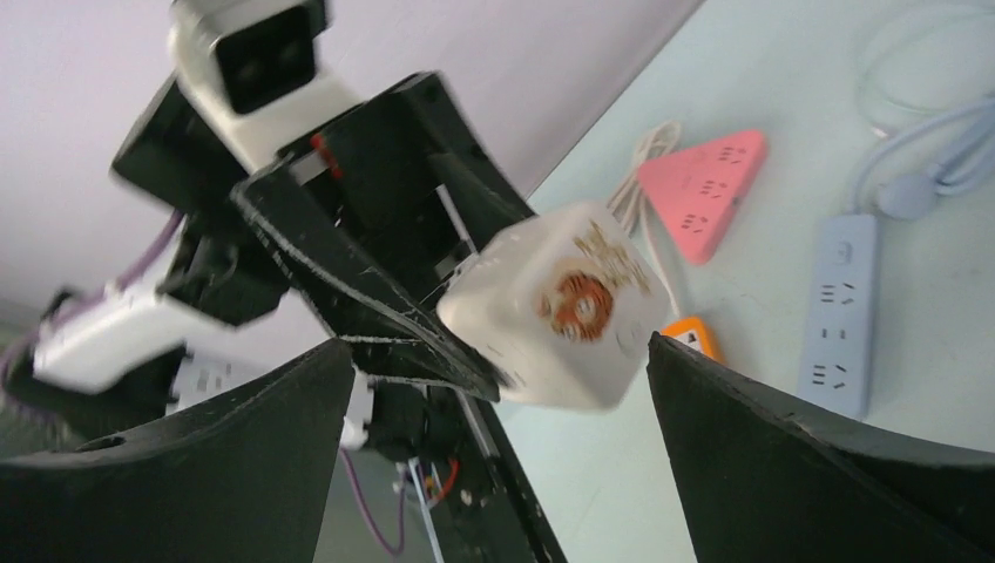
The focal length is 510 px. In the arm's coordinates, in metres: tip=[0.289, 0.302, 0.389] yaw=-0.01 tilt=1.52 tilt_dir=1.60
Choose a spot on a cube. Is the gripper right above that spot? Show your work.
Cube: at (552, 305)
Going straight down, the gripper lands at: (522, 355)
Offset right in the picture ~ 0.014 m
Offset up in the picture ~ 0.012 m
Picture right, in the arm's axes = (cos(yaw), sin(yaw)) = (cos(-0.01), sin(-0.01)) = (1.000, -0.010)
Picture up, in the arm's axes = (-sin(yaw), cos(yaw)) = (0.010, 1.000)
Move = offset right * picture right + offset up * picture up = 0.014 * (1.000, -0.010) + 0.012 * (0.010, 1.000) = (0.014, 0.012) m
Goal = tip + move = (0.289, 0.302) + (0.014, 0.012) = (0.303, 0.314) m
Distance to move = sqrt(0.014**2 + 0.012**2) = 0.018 m
Lined up (within 0.02 m)? 0.018 < 0.02, so yes
